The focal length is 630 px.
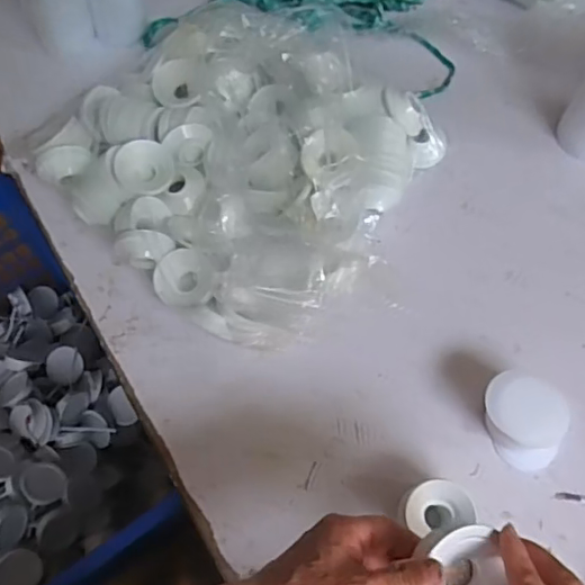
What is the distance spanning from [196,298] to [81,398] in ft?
2.27

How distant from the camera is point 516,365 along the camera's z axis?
2.046ft

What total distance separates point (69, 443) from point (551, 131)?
92.6 centimetres

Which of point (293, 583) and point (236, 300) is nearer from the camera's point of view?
point (293, 583)

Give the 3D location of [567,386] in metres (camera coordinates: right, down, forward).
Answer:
(0.268, 0.092, 0.616)

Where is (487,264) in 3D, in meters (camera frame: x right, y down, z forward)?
(0.203, -0.029, 0.661)

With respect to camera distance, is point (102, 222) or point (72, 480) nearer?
point (102, 222)

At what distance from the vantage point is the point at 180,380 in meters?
0.60

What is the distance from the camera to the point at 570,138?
703mm

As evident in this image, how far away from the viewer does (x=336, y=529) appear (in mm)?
383

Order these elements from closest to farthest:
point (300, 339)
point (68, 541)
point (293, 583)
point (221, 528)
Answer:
point (293, 583)
point (221, 528)
point (300, 339)
point (68, 541)

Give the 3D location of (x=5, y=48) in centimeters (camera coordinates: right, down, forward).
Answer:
(-33.7, -28.5, 74.3)

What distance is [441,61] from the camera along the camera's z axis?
0.75 meters

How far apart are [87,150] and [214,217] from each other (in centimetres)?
15.2

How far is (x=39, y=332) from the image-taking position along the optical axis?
4.459ft

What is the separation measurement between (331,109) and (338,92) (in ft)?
0.06

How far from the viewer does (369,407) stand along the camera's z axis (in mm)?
595

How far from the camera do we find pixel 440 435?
1.931ft

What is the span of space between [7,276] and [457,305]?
1.00 meters

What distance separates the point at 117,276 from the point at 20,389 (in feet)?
2.06

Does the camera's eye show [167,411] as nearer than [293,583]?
No

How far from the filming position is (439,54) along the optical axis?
0.75 meters

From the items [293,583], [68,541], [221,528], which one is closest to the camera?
[293,583]
